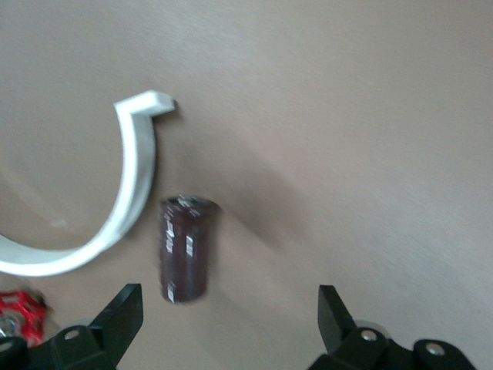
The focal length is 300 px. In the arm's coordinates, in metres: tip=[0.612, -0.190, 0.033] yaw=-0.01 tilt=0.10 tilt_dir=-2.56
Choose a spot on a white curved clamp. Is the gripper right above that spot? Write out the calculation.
White curved clamp: pixel (19, 260)
Going straight down, the gripper lands at: (238, 271)
Offset right in the picture ≈ -0.146 m
Offset up in the picture ≈ 0.013 m
Picture right, in the arm's axes = (cos(yaw), sin(yaw)) = (cos(-0.01), sin(-0.01)) = (1.000, -0.010)
Picture up, in the arm's axes = (-sin(yaw), cos(yaw)) = (0.010, 1.000)
Move = offset right × picture right + offset up × picture up = -0.146 × (1.000, -0.010) + 0.013 × (0.010, 1.000) = (-0.146, 0.014) m
Goal = tip + move = (0.612, -0.190) + (-0.146, 0.014) = (0.466, -0.176) m
Distance to move = √((-0.146)² + 0.014²) = 0.147 m
Lined up (within 0.02 m)? 0.147 ≥ 0.02, so no
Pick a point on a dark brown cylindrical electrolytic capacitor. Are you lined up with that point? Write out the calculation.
Dark brown cylindrical electrolytic capacitor: pixel (186, 215)
Going straight down, the gripper lands at: (238, 271)
Offset right in the picture ≈ -0.025 m
Offset up in the picture ≈ 0.047 m
Picture right, in the arm's axes = (cos(yaw), sin(yaw)) = (cos(-0.01), sin(-0.01)) = (1.000, -0.010)
Picture up, in the arm's axes = (-sin(yaw), cos(yaw)) = (0.010, 1.000)
Move = offset right × picture right + offset up × picture up = -0.025 × (1.000, -0.010) + 0.047 × (0.010, 1.000) = (-0.025, 0.047) m
Goal = tip + move = (0.612, -0.190) + (-0.025, 0.047) = (0.587, -0.143) m
Distance to move = √((-0.025)² + 0.047²) = 0.053 m
Lined up (within 0.02 m)? 0.053 ≥ 0.02, so no
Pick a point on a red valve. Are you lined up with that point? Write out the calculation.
Red valve: pixel (23, 312)
Going straight down, the gripper lands at: (238, 271)
Offset right in the picture ≈ -0.152 m
Offset up in the picture ≈ -0.028 m
Picture right, in the arm's axes = (cos(yaw), sin(yaw)) = (cos(-0.01), sin(-0.01)) = (1.000, -0.010)
Picture up, in the arm's axes = (-sin(yaw), cos(yaw)) = (0.010, 1.000)
Move = offset right × picture right + offset up × picture up = -0.152 × (1.000, -0.010) + (-0.028) × (0.010, 1.000) = (-0.152, -0.026) m
Goal = tip + move = (0.612, -0.190) + (-0.152, -0.026) = (0.460, -0.216) m
Distance to move = √((-0.152)² + (-0.026)²) = 0.154 m
Lined up (within 0.02 m)? 0.154 ≥ 0.02, so no
